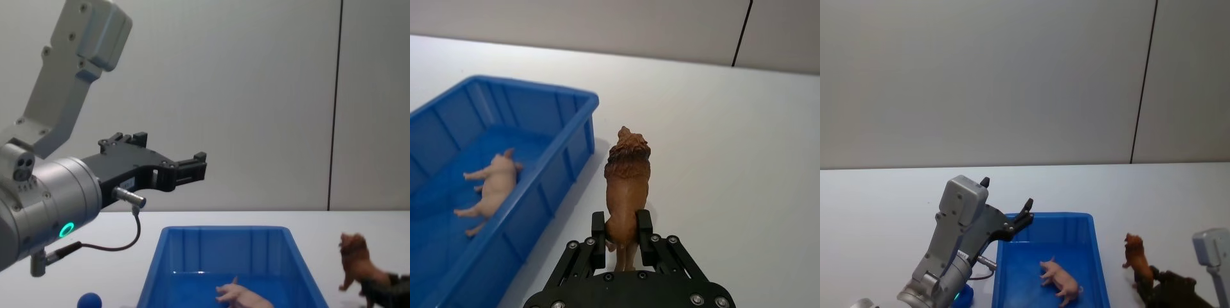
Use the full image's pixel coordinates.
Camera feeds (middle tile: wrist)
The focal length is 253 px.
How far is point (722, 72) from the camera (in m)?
0.45
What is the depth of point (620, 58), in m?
0.51
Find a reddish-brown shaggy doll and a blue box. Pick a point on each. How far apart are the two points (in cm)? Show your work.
Reddish-brown shaggy doll: at (626, 168), depth ≈ 17.0 cm
Blue box: at (538, 92), depth ≈ 29.4 cm
Gap in the image plane ≈ 12.7 cm
Depth gap = 29.4 - 17.0 = 12.4 cm
Straight-line distance = √(gap in the image plane² + depth gap²) = √(12.7² + 12.4²) = 17.7 cm
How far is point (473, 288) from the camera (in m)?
0.16
